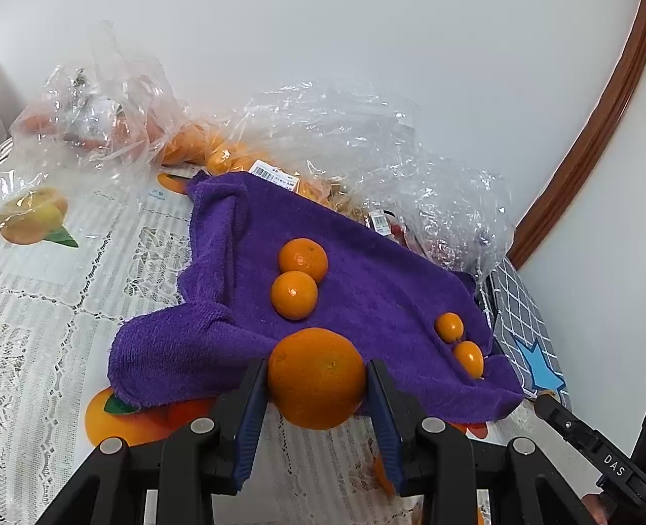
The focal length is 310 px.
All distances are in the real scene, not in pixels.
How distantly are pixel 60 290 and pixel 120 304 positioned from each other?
4.0 centimetres

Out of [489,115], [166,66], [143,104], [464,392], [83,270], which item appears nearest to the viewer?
[83,270]

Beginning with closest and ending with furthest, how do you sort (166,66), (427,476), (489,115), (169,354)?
(427,476)
(169,354)
(166,66)
(489,115)

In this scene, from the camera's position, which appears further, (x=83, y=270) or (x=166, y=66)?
(x=166, y=66)

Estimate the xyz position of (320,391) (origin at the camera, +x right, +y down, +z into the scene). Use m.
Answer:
(-0.001, 0.045, 0.102)

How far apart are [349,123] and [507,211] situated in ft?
0.898

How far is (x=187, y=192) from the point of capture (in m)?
0.279

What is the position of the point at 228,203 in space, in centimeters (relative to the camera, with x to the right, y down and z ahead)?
(-7.4, -4.8, 23.7)

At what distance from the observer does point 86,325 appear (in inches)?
5.12

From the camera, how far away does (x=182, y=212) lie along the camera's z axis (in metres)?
0.256

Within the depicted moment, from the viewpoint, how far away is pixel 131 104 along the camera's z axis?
0.223 meters

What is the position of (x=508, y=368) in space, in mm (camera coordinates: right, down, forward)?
(216, 117, 298)

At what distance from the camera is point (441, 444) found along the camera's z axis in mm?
66

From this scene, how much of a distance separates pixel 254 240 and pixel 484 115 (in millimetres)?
504

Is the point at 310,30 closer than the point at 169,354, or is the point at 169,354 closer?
the point at 169,354

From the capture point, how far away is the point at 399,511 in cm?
14.0

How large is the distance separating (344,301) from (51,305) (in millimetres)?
231

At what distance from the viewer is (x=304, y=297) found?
211mm

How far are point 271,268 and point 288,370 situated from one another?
0.158 meters

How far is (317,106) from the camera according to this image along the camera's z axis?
1.254ft

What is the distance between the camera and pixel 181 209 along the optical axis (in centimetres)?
25.9

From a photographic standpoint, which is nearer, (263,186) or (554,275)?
(263,186)

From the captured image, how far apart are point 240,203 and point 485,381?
0.317 metres
